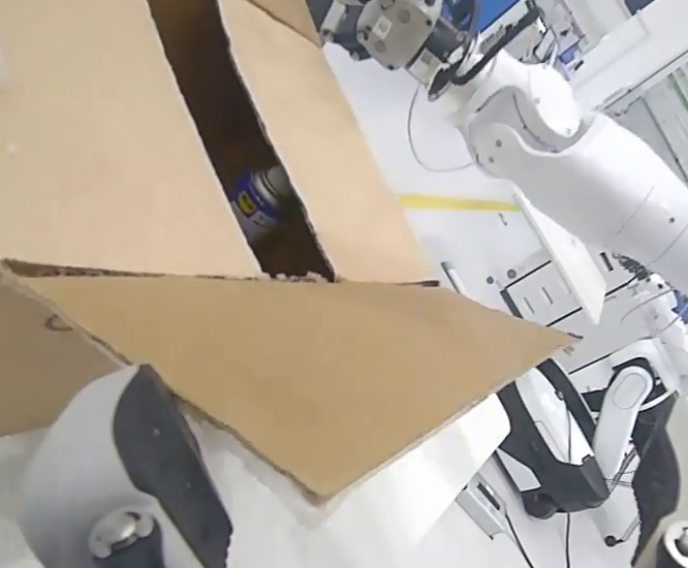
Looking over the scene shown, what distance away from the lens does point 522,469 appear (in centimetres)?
187.8

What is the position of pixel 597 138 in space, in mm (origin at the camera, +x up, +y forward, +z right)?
(136, 455, 233)

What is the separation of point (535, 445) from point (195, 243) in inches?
73.93

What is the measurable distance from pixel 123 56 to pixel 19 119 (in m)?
0.076

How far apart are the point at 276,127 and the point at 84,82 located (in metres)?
0.128

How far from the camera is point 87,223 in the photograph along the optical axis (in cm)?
19.5

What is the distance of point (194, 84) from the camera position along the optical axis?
1.450 feet

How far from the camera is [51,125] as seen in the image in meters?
0.205

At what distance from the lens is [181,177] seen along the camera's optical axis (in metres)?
0.246

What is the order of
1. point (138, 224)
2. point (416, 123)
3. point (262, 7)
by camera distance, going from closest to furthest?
point (138, 224), point (262, 7), point (416, 123)

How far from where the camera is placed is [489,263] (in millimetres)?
3342

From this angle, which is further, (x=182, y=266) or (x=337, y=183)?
(x=337, y=183)

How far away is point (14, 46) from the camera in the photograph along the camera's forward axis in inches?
8.24

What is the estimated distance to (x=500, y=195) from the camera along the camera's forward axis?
4.441 metres

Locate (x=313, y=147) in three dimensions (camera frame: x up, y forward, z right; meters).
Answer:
(0.093, 0.366, -0.020)

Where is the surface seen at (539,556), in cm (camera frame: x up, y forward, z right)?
(-117.3, 188.2, 84.2)

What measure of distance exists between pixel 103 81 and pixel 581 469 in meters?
1.991

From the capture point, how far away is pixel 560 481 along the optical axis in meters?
1.770

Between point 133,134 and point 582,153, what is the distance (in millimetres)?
379

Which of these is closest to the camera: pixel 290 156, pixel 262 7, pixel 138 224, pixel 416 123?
pixel 138 224

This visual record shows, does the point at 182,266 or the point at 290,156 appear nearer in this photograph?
the point at 182,266

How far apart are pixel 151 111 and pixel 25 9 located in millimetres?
55
